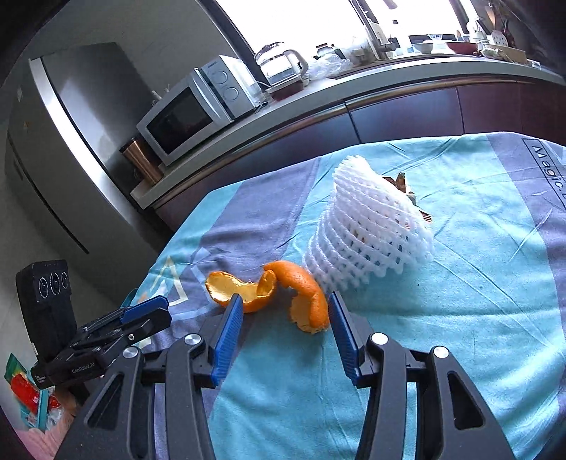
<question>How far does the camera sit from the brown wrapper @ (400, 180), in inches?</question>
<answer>~7.5 inches</answer>
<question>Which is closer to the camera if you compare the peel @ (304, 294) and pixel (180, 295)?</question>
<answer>the peel @ (304, 294)</answer>
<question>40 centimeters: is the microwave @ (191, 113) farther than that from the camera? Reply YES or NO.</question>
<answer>YES</answer>
